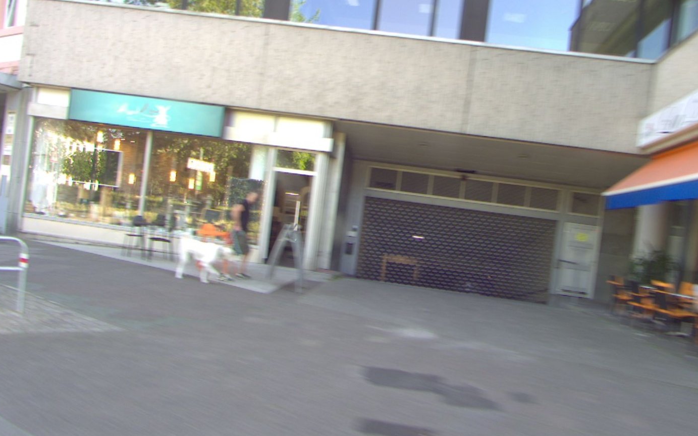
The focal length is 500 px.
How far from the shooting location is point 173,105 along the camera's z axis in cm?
1209

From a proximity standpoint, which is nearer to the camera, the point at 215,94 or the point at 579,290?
the point at 215,94

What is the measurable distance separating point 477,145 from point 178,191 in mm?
9623

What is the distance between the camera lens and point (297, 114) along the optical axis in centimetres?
1167

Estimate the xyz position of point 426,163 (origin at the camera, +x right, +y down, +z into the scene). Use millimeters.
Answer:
(2217, -1472, 14023)

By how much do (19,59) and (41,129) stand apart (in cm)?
161

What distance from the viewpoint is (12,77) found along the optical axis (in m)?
13.9

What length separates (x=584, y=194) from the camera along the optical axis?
13.6m

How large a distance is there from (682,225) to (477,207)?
18.6 ft

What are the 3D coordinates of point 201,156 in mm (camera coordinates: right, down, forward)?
(-4778, -1940, 16922)

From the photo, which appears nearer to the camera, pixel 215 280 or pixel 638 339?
pixel 638 339

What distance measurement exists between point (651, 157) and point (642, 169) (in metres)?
0.82

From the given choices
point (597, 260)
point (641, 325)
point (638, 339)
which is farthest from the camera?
point (597, 260)

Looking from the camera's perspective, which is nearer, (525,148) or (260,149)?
(525,148)

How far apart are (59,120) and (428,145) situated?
351 inches

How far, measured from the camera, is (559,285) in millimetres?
13502

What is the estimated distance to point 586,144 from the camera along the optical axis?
10.6 m

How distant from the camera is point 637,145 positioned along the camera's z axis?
10.4 metres

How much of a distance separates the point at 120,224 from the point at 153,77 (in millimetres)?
3486

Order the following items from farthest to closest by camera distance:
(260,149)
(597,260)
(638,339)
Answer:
(597,260)
(260,149)
(638,339)

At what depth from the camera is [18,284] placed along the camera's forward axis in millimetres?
7921

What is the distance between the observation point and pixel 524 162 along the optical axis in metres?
12.4

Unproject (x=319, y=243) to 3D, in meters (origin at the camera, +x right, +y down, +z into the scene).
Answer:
(-0.70, 0.63, 12.67)
